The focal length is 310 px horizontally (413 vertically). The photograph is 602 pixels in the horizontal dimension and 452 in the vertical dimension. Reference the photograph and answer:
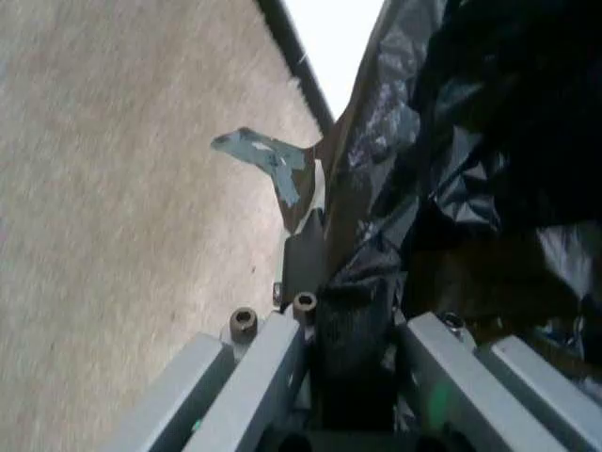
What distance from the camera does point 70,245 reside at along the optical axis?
0.359 m

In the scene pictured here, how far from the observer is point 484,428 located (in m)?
0.061

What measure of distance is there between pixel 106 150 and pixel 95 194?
1.73 inches

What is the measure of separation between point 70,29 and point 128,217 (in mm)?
175

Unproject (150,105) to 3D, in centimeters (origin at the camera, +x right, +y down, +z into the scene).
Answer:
(-20.4, -12.7, 41.8)

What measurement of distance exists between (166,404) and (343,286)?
52 millimetres

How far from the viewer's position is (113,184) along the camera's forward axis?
1.285 ft

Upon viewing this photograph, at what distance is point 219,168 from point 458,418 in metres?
0.506

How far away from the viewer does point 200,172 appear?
0.502m

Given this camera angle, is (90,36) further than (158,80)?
No

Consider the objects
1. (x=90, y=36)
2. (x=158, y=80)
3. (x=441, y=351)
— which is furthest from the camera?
(x=158, y=80)

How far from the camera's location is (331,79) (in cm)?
60.5

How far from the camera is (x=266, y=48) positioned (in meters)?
0.578

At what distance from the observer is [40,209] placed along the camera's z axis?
0.331 meters

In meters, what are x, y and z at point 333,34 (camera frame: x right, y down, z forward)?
(0.061, -0.251, 0.521)

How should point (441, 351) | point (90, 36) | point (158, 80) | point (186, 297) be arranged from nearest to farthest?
point (441, 351), point (90, 36), point (158, 80), point (186, 297)

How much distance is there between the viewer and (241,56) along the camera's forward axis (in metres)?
0.531

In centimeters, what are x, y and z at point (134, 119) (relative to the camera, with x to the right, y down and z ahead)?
(-21.8, -10.9, 40.2)

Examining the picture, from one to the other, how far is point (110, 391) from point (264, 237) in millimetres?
344

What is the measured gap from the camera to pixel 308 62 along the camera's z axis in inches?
23.40

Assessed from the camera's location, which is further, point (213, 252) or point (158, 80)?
point (213, 252)

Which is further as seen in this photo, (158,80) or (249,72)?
(249,72)

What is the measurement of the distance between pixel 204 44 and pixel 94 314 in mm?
330
